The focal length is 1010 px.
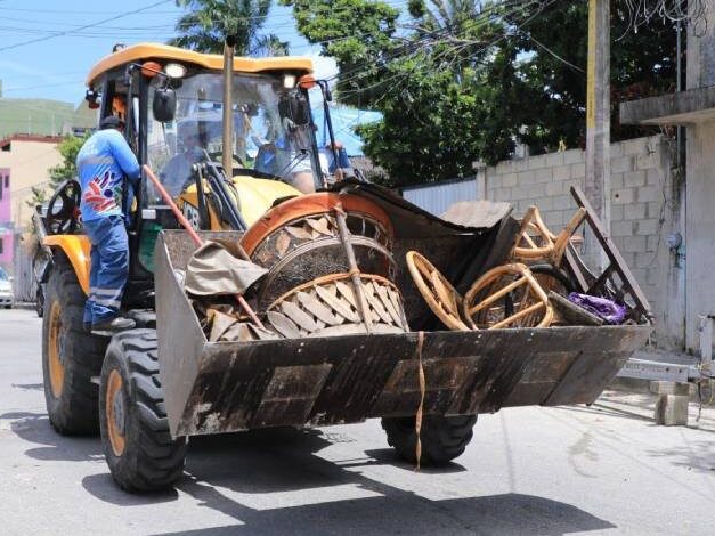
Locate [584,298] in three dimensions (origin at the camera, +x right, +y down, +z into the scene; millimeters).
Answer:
(1336, 178, 5923)

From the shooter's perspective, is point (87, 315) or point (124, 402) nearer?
point (124, 402)

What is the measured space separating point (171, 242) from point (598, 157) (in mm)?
7756

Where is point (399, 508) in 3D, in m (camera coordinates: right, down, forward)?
(0.25, 1.44, 6.02)

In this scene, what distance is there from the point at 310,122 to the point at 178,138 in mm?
1144

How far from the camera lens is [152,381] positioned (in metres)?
5.91

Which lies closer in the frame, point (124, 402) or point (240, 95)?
point (124, 402)

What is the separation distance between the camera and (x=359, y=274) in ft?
18.0

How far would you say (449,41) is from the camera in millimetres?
20157

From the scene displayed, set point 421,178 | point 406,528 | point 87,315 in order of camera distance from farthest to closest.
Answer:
point 421,178, point 87,315, point 406,528

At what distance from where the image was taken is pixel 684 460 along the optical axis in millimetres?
7790

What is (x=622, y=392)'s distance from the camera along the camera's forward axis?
38.1 ft

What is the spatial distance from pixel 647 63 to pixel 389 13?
8542mm

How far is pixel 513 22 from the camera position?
17.5 meters

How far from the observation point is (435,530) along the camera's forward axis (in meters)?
5.54

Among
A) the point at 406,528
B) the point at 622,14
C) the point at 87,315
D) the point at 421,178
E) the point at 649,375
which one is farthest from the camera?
the point at 421,178

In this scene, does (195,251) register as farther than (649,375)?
No

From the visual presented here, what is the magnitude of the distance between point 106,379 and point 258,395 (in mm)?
1794

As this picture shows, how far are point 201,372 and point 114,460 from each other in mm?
1865

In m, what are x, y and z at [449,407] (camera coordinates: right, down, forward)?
(0.51, 0.77, 5.55)

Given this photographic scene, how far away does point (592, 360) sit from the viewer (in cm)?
568

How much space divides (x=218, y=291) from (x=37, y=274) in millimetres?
5293

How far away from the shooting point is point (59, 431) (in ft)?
27.5
